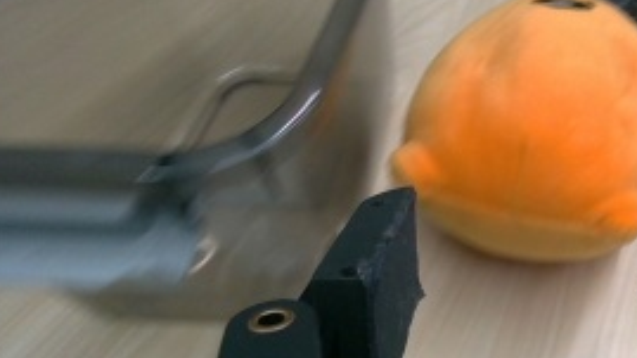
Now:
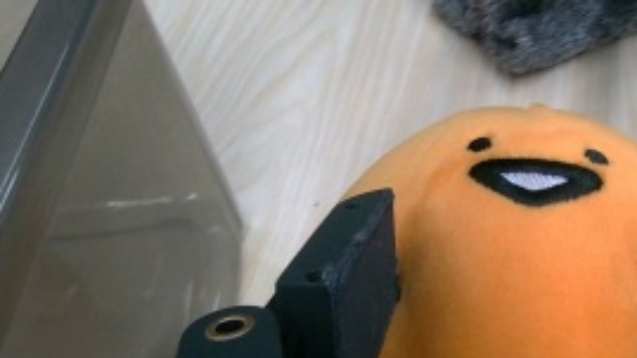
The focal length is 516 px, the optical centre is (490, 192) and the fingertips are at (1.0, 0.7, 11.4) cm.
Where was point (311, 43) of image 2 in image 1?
[439, 7]
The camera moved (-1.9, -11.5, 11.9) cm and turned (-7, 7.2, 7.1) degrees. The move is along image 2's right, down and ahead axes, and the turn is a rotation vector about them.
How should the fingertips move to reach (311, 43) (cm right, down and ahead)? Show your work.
Match in image 1: (439, 7)
Lens distortion: small
Corrected for the turn = (439, 7) rotated by (7, -7.2, -7.1) degrees = (339, -61)
Parallax in y = -61 - 43 = -104 px
Pixels from centre = -61 - 192 = -253 px
Depth = (focal length × move down - pixels from centre × move ahead) / parallax = (516 × (-11.5) - (-253) × 11.9) / (-104) = (-5934 - (-3010.7)) / (-104) = -2923.3 / (-104) = 28.1 cm
Right of the camera = (x - centre x) × depth / focal length = (311 - 490) × 28.1 / 516 = -9.7 cm
Down from the camera = (y - centre y) × depth / focal length = (43 - 192) × 28.1 / 516 = -8.1 cm
Offset = (right, down, depth) - fingertips = (-9.7, -8.1, 28.1) - (1.0, 0.7, 11.4) = (-10.7, -8.8, 16.7) cm
Between the fingers? no
